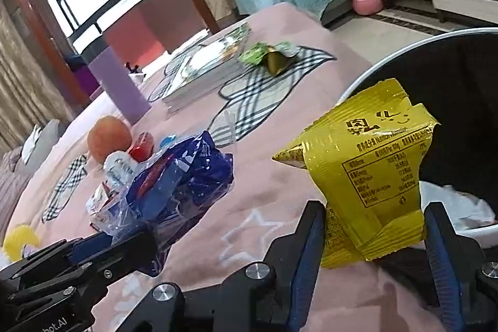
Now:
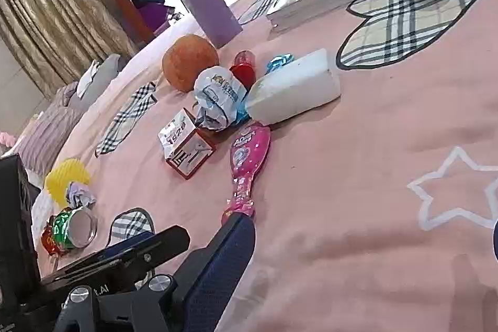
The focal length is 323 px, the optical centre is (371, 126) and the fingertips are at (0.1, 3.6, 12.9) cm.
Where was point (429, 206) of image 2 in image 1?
[228, 250]
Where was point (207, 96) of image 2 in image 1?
[113, 175]
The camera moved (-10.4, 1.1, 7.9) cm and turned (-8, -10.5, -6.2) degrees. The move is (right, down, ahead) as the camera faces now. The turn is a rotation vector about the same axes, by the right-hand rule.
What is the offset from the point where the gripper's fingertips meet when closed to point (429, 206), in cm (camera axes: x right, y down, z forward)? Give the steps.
Same point in image 1: (228, 250)
Lens distortion: too large to triangulate
Estimated depth ≈ 16.5 cm
Right of the camera = (x − centre x) × depth ÷ focal length = (429 − 371) × 16.5 ÷ 323 = 3.0 cm
Down from the camera = (y − centre y) × depth ÷ focal length = (206 − 126) × 16.5 ÷ 323 = 4.1 cm
From the fingertips = (right, down, depth) − fingertips = (3.0, 4.1, 16.5) − (0.1, 3.6, 12.9) = (2.9, 0.5, 3.6) cm
Between the fingers? no
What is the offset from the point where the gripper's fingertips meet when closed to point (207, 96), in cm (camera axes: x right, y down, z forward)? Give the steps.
Same point in image 1: (113, 175)
Lens distortion: too large to triangulate
Estimated depth ≈ 27.7 cm
Right of the camera ≈ -15.5 cm
Down from the camera ≈ -2.9 cm
From the fingertips = (right, down, depth) − fingertips = (-15.5, -2.9, 27.7) − (0.1, 3.6, 12.9) = (-15.6, -6.5, 14.8) cm
Between the fingers? no
